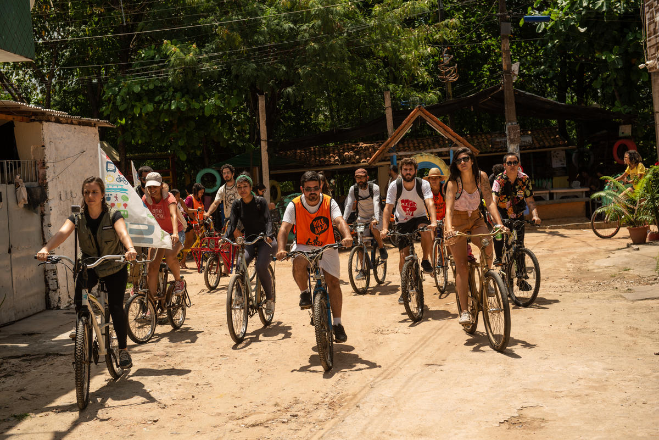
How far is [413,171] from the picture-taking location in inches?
343

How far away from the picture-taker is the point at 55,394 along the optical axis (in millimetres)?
5852

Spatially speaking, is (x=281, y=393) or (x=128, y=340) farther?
(x=128, y=340)

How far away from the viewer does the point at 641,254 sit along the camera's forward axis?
11.1m

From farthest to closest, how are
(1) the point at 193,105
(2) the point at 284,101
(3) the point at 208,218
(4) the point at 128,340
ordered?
1. (2) the point at 284,101
2. (1) the point at 193,105
3. (3) the point at 208,218
4. (4) the point at 128,340

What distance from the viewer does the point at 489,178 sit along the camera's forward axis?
27.2 ft

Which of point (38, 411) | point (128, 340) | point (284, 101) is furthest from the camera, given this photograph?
point (284, 101)

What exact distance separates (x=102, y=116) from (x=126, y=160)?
6.15 ft

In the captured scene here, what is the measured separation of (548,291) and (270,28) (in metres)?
13.1

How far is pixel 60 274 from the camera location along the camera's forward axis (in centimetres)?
1019

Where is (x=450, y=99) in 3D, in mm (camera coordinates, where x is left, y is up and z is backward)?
(-5119, 5131, -26891)

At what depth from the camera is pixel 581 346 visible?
6.11m

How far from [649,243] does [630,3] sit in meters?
10.0

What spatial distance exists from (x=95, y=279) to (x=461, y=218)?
390 cm

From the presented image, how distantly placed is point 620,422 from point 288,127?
25.0 m

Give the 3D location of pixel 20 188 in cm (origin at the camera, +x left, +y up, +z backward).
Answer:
(468, 47, -960)

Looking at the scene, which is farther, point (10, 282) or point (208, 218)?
point (208, 218)

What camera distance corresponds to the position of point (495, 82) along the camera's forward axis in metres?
29.0

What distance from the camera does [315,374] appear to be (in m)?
6.05

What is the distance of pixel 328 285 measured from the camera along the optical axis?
261 inches

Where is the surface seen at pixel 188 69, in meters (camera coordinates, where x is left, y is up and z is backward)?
(4.22, 4.49, -18.89)

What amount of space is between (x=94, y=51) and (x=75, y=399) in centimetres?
2016

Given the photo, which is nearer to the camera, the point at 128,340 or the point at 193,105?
the point at 128,340
